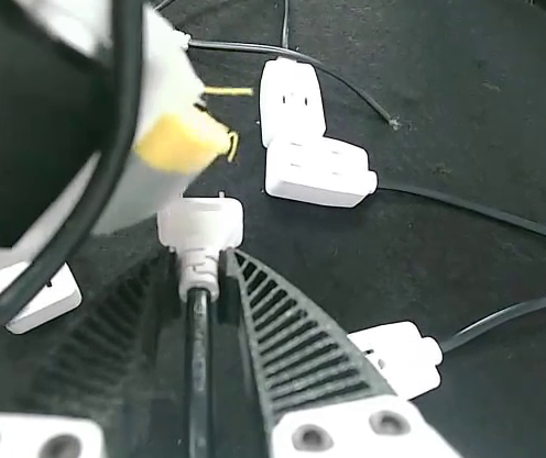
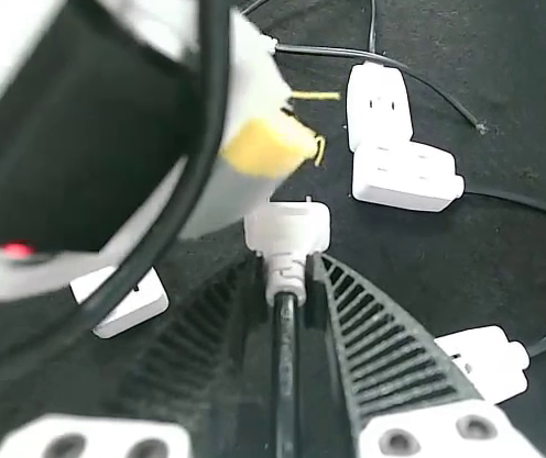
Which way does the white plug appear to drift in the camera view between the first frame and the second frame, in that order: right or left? right
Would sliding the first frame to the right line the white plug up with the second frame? yes
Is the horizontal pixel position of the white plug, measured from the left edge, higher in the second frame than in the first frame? yes
